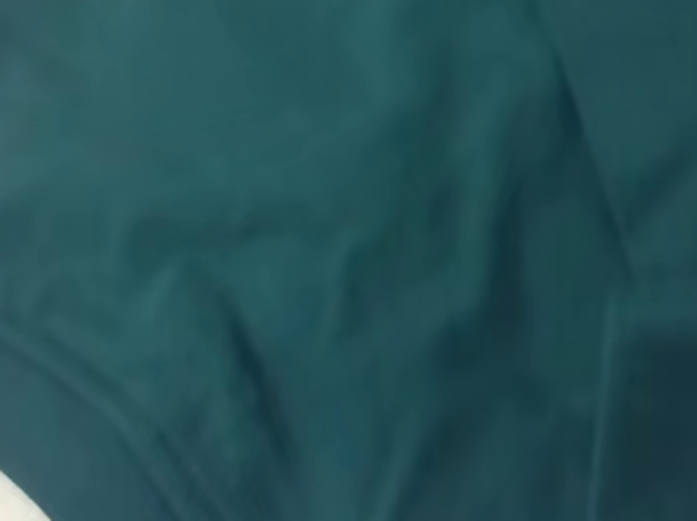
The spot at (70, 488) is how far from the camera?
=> 25.6 centimetres
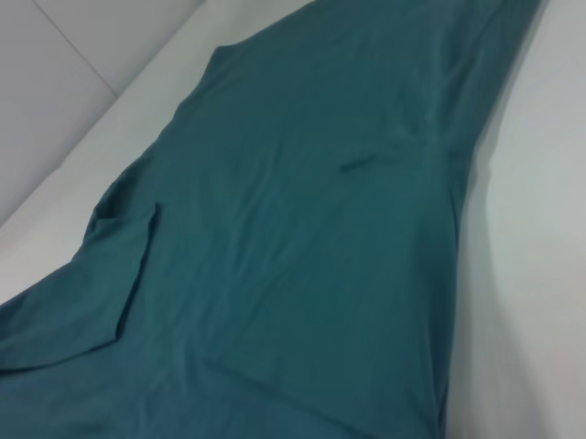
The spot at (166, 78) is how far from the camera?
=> 101.4 centimetres
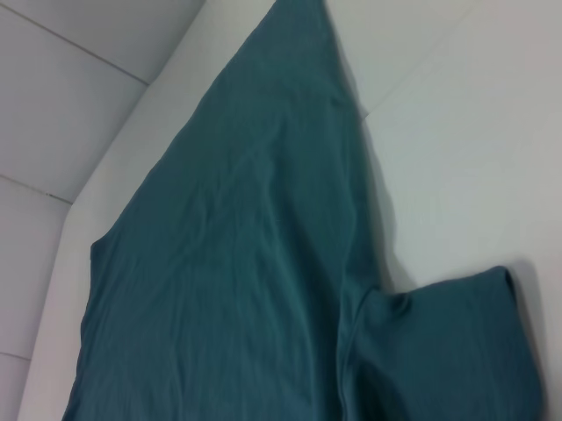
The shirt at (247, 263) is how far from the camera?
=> 41.7 centimetres
